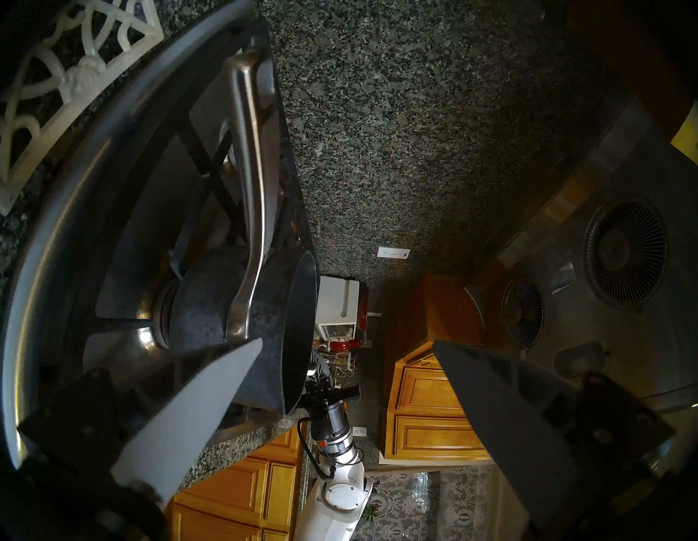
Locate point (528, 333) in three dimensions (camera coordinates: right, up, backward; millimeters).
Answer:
(507, -171, -693)

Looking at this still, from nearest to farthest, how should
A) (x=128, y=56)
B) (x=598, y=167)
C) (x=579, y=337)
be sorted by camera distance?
(x=128, y=56), (x=598, y=167), (x=579, y=337)

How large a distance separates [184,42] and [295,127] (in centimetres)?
34.7

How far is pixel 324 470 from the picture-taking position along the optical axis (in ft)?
1.56

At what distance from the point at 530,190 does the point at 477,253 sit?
344 millimetres

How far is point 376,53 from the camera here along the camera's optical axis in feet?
1.23

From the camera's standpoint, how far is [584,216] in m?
0.51

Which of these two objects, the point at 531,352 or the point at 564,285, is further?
the point at 531,352

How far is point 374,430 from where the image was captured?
1957 millimetres

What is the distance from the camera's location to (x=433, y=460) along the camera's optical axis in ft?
5.36

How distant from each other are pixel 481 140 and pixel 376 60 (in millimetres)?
262

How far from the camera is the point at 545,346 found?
0.62 metres

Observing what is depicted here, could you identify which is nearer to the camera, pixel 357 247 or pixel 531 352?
pixel 531 352

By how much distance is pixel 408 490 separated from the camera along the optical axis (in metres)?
1.97

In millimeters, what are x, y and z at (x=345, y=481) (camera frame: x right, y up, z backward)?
(-5, -407, -469)

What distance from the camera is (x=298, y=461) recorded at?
1377 millimetres

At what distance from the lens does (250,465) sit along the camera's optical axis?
4.368ft

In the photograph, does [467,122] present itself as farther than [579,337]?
No

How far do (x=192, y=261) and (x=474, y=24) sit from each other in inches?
19.32

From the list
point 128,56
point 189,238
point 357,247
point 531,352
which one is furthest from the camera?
point 357,247

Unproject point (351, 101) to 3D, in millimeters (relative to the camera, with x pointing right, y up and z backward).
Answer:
(7, 313, -459)

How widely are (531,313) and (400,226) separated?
1.464 feet

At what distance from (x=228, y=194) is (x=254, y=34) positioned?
20.3cm
